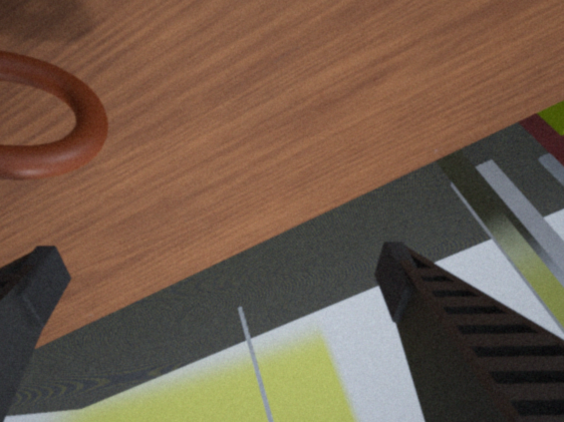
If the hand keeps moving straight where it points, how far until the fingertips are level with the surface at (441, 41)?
5.1 inches

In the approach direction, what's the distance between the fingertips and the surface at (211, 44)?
3.6 inches

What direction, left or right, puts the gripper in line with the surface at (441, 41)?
right

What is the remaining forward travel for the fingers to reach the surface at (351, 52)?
4.5 inches

